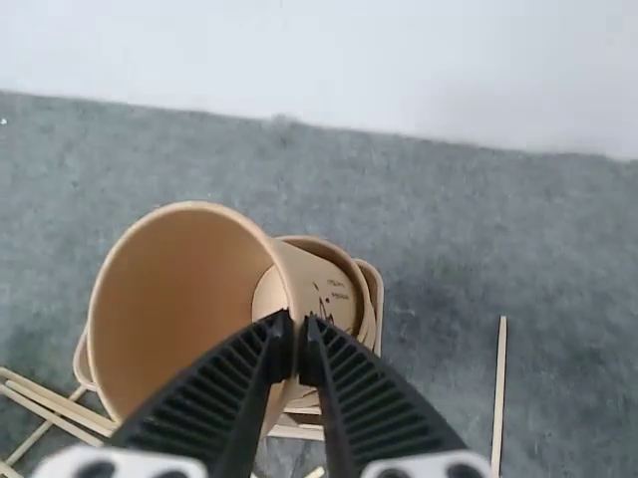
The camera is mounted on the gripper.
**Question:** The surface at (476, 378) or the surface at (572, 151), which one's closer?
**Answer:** the surface at (476, 378)

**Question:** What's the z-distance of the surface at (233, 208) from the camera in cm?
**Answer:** 45.3 cm

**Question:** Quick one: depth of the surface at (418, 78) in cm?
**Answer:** 43.1 cm

